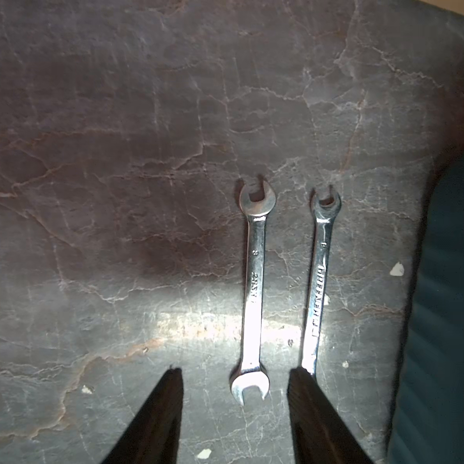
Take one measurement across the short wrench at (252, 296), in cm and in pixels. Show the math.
Actual span ≈ 10.4 cm
Edges: (249, 387), (256, 197)
Span in pixels = √((256 − 249)² + (387 − 197)²) = 190 px
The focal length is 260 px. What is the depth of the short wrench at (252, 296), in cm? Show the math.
Depth = focal length × actual span ÷ span in pixels = 260 × 10.4 ÷ 190 = 14.2 cm
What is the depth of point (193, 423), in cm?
15.9
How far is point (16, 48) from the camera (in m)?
0.121
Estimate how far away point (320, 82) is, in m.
0.138
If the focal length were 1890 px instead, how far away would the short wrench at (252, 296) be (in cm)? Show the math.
Depth = focal length × actual span ÷ span in pixels = 1890 × 10.4 ÷ 190 = 103.5 cm
